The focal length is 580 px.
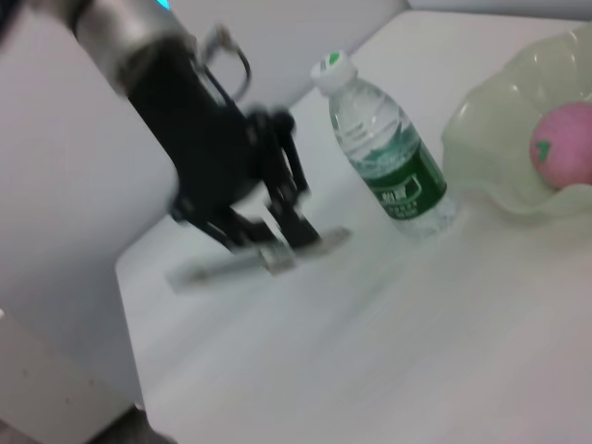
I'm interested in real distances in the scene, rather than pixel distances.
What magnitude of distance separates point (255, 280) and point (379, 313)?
0.593 feet

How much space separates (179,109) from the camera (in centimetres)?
37.2

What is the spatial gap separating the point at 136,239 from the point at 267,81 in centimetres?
31.0

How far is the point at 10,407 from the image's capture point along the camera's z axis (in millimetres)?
1582

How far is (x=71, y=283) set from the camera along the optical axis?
2.856 feet

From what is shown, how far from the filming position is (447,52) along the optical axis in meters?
0.727

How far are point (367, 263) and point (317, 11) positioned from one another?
0.483 meters

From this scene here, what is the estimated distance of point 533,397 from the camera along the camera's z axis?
35.5 centimetres

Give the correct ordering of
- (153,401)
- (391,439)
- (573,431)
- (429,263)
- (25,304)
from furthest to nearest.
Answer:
(25,304)
(153,401)
(429,263)
(391,439)
(573,431)

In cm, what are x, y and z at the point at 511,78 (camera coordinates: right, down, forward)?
(19.0, -12.7, 52.0)

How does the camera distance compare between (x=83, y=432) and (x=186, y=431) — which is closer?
(x=186, y=431)

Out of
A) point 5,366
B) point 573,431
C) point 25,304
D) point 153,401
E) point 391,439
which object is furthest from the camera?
point 5,366

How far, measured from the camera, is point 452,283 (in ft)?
1.497

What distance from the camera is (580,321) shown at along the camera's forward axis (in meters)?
0.372

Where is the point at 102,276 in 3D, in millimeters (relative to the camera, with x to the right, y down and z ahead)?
(-290, 82, 886)

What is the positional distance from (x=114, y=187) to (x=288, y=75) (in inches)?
12.06

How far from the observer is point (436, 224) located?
19.66 inches

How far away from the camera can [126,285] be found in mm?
793

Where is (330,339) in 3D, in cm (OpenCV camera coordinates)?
(2.9, 9.9, 49.1)

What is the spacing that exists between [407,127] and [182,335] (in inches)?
13.04

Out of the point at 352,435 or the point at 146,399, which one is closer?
the point at 352,435

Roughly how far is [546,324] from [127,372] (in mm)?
746

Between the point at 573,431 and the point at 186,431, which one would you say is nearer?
the point at 573,431
